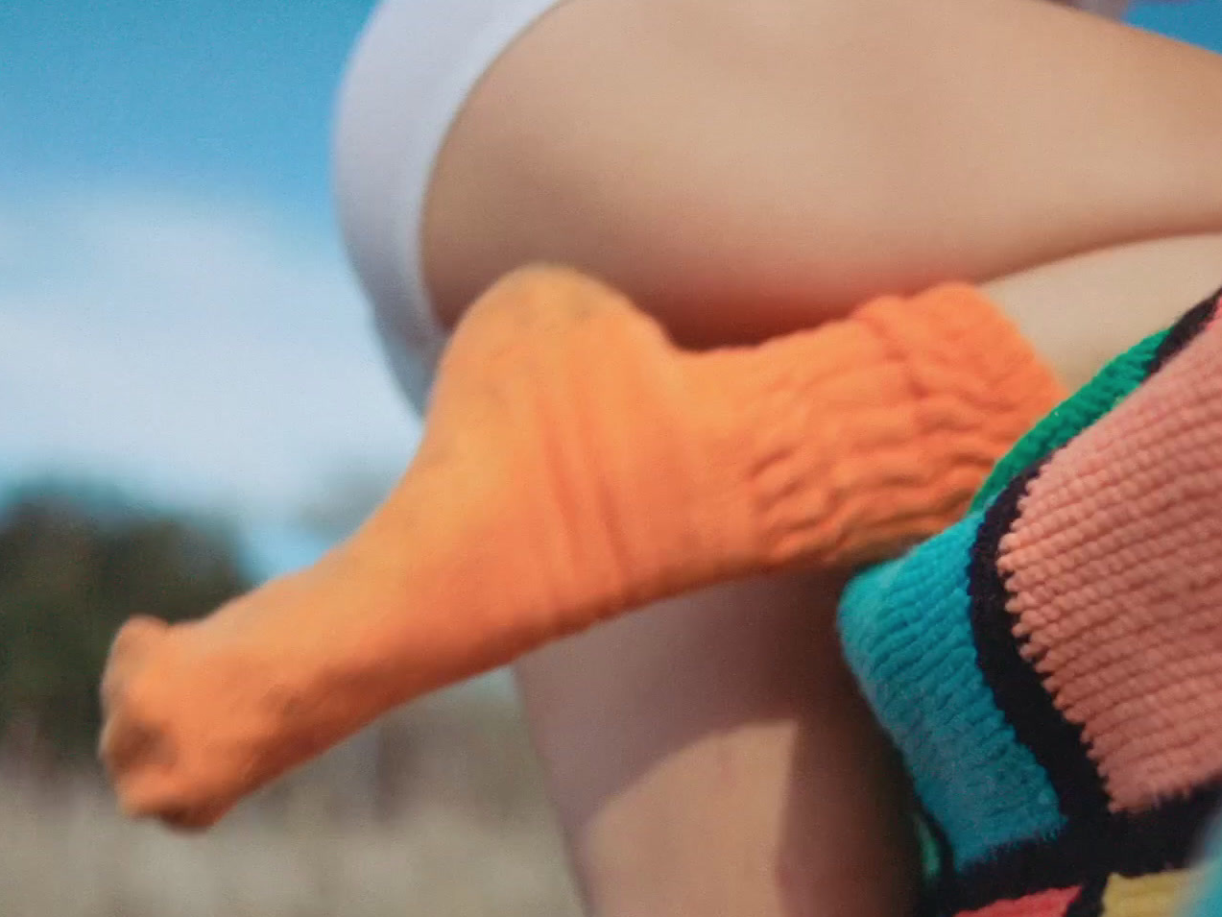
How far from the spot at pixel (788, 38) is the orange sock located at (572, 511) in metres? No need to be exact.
Measured in 3D, the distance from the orange sock located at (572, 511) to the spot at pixel (788, 38) is 0.21 meters.
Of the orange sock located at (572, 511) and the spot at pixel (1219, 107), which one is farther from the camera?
Of the spot at pixel (1219, 107) and the orange sock located at (572, 511), the more remote from the camera is the spot at pixel (1219, 107).
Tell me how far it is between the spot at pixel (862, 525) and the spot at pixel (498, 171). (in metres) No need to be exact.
From the spot at pixel (862, 525) to the spot at pixel (498, 171) it is 0.20 meters.
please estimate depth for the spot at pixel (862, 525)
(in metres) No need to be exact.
Along the camera's viewing axis, the spot at pixel (862, 525) is 0.71 meters out.
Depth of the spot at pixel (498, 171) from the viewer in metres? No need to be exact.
The estimated depth of the spot at pixel (498, 171) from the camera is 0.75 meters.
